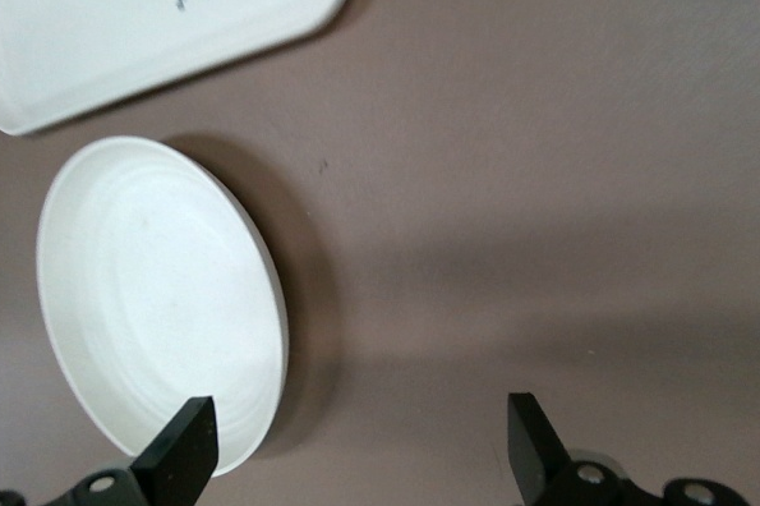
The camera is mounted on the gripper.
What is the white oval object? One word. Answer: Plate
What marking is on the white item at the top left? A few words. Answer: A small dark mark
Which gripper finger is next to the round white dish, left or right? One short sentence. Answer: The left gripper finger is next to the round white dish.
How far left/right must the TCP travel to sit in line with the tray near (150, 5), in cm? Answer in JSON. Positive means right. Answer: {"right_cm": -12.5}
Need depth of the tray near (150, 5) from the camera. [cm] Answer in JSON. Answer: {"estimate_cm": 27.4}
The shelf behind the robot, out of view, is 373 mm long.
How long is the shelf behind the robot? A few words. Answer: 373 mm
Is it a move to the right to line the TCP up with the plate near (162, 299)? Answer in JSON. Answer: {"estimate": false}
